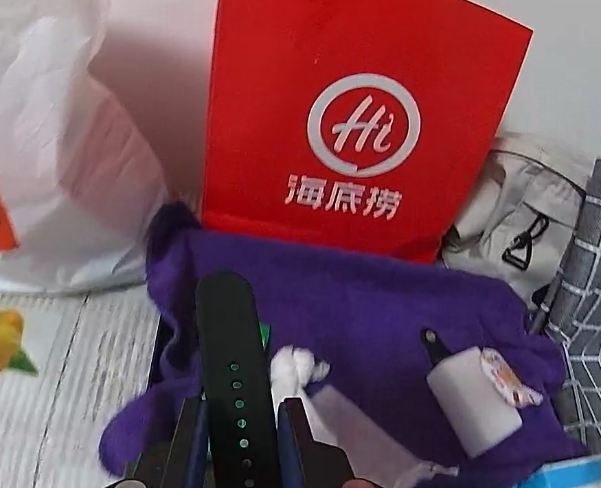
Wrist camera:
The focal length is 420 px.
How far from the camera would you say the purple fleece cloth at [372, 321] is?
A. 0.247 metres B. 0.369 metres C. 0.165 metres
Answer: B
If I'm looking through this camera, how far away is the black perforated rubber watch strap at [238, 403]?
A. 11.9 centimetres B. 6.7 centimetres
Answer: A
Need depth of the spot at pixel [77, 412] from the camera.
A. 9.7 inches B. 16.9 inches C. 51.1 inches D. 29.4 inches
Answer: A
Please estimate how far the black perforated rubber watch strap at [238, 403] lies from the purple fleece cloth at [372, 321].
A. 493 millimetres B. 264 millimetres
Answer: B
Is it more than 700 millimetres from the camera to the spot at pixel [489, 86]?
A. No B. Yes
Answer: A
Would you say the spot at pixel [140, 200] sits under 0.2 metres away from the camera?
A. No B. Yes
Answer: A
